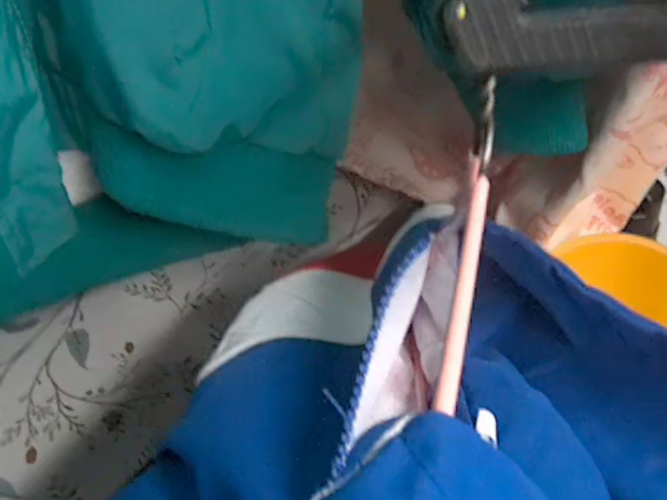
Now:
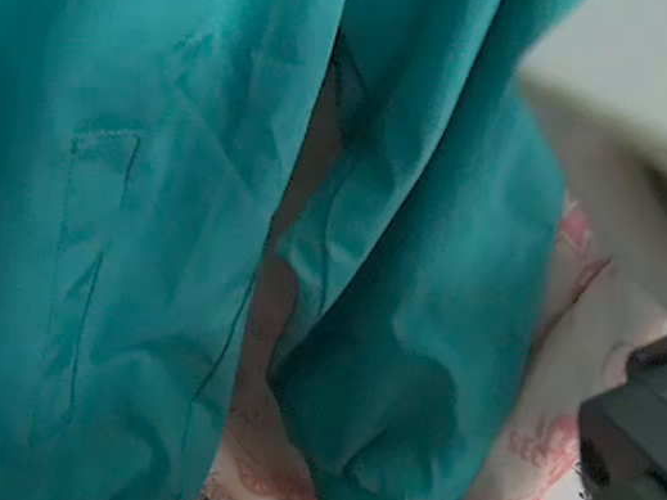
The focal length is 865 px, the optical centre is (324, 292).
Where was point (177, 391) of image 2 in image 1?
[306, 5]
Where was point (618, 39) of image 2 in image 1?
out of view
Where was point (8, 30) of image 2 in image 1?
out of view
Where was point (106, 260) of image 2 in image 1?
out of view
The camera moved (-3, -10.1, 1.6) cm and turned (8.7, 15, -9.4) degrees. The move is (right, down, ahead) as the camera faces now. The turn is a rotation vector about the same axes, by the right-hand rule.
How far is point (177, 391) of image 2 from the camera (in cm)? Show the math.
Same point in image 1: (306, 5)
Lens distortion: small, but non-square pixels can throw off triangulation
Estimated depth ≈ 34.1 cm
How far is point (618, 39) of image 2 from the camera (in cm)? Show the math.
Same point in image 1: out of view, so can't triangulate
Estimated depth ≈ 6.5 cm
